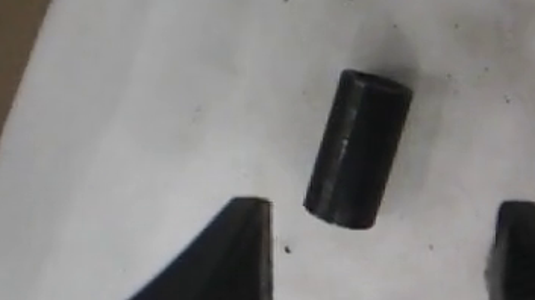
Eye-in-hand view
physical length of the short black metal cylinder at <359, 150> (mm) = 36
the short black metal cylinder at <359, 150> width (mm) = 18
